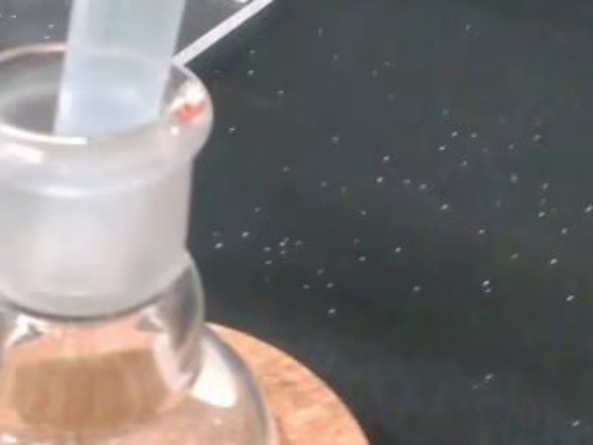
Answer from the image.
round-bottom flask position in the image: 83,398
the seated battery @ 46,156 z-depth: can't see any seated battery
